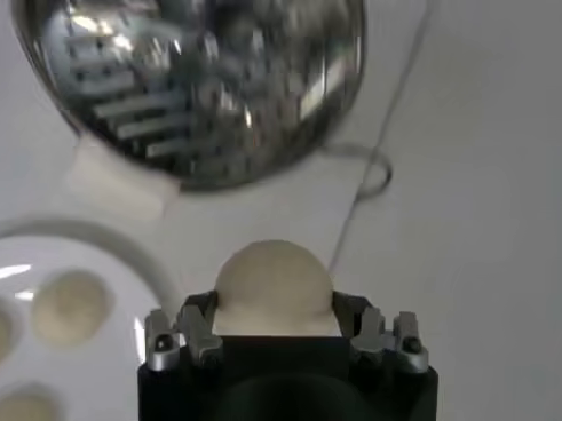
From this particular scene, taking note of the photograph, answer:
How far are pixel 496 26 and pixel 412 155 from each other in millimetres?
301

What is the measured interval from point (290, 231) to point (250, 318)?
1.190 feet

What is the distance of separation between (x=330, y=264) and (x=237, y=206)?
0.178 metres

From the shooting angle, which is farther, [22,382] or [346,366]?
[22,382]

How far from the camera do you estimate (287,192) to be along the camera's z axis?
0.574 m

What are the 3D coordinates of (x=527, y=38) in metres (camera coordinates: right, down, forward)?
(0.477, -0.335, 0.758)

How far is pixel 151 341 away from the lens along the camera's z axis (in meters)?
0.148

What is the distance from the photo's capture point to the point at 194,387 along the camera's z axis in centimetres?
13.2

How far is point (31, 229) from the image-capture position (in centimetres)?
44.1

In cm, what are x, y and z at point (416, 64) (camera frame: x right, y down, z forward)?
(23.5, -25.5, 67.1)

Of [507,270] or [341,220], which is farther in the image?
[507,270]

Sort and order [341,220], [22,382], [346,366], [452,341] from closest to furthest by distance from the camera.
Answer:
1. [346,366]
2. [22,382]
3. [341,220]
4. [452,341]

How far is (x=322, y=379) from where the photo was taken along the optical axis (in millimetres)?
134

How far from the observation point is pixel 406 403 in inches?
5.32

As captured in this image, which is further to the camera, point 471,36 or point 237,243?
point 471,36

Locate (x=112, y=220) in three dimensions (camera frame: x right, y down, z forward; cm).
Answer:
(-22.2, 1.3, 47.8)

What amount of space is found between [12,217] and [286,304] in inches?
15.65

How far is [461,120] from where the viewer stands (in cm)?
70.2

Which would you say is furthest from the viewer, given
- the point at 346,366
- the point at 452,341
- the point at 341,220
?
the point at 452,341

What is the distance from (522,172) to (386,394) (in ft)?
2.521

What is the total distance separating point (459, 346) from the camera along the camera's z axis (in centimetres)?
69.3

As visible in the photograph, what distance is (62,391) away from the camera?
0.450 metres

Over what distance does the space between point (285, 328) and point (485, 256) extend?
62.9 centimetres
